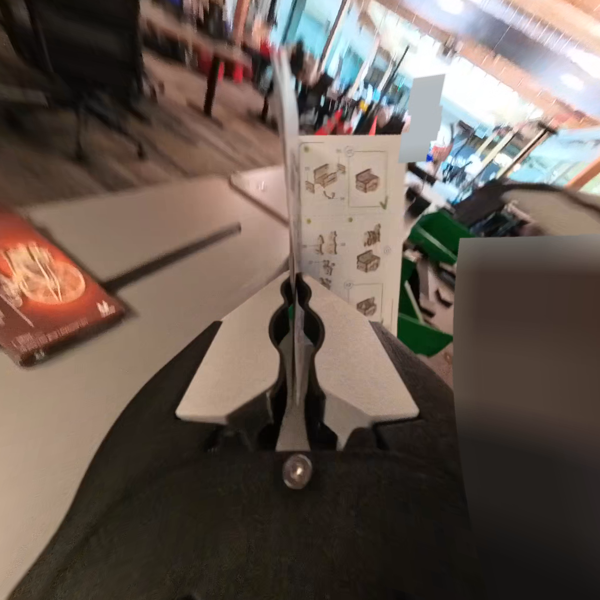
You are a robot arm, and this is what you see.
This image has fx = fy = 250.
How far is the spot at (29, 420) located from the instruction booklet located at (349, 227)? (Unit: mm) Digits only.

297

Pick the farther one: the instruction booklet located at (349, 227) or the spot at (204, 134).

spot at (204, 134)

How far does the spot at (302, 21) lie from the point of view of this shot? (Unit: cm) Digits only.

469.2

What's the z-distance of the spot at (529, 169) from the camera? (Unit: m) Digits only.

4.987

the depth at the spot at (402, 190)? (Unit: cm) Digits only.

15.4

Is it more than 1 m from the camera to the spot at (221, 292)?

no

